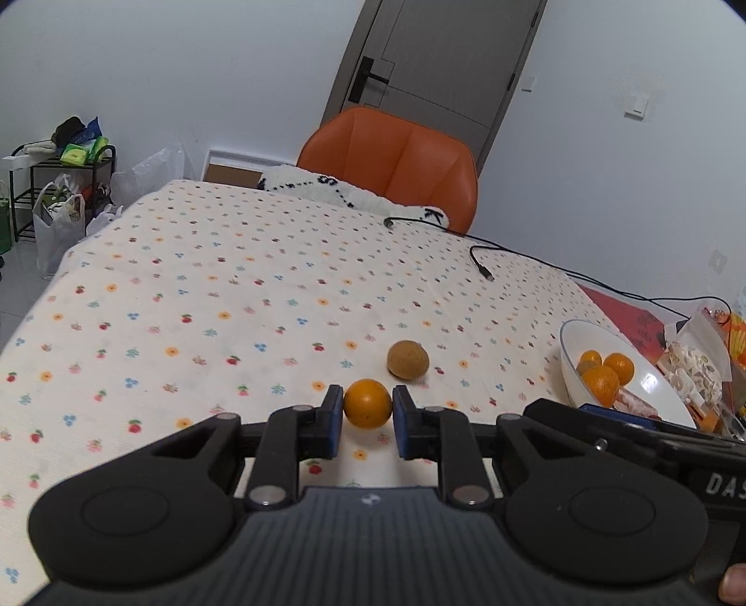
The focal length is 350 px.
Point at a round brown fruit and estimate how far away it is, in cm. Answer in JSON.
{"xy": [408, 359], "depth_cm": 21.7}
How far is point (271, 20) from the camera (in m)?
1.093
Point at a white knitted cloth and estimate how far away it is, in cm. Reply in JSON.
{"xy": [345, 194], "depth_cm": 80.2}
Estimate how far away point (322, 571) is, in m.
0.041
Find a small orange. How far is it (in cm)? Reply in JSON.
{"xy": [367, 403], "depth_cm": 14.0}
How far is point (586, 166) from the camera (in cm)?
106.4
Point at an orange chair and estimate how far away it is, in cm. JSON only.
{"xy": [397, 159], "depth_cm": 88.5}
